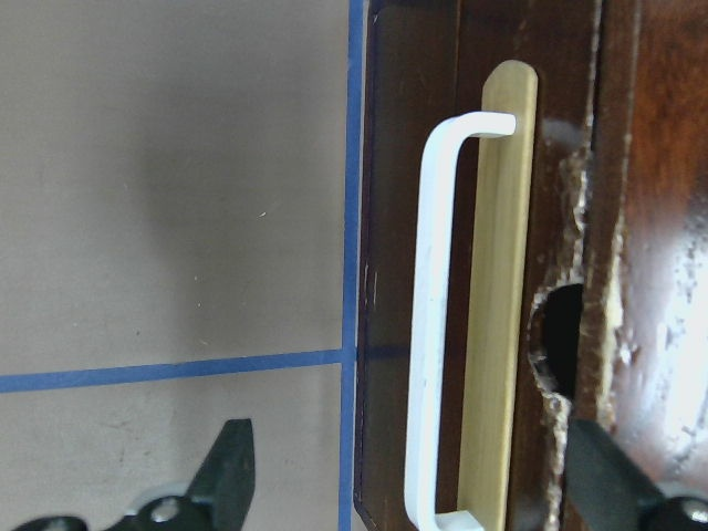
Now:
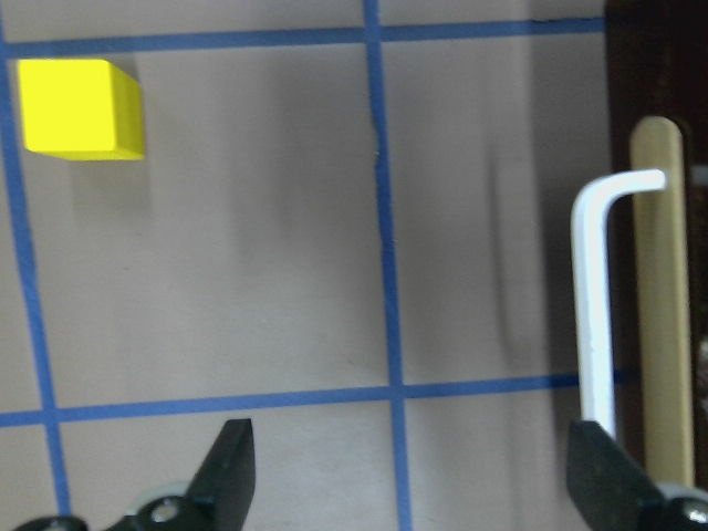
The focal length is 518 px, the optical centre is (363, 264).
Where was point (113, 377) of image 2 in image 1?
out of view
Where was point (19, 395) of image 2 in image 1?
out of view
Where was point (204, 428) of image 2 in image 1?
out of view
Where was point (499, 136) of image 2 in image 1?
[95, 96]
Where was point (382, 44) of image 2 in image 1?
out of view
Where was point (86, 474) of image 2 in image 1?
out of view
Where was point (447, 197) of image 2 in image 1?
[25, 163]
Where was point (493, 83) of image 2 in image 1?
[87, 32]
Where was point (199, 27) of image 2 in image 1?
out of view
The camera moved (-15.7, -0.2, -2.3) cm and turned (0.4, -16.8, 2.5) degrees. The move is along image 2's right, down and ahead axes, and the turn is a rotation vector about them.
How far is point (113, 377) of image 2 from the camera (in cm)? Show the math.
Match in image 1: out of view, so can't triangulate
Depth ≈ 35.8 cm
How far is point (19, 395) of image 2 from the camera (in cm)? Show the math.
Match in image 1: out of view, so can't triangulate
Depth ≈ 35.5 cm
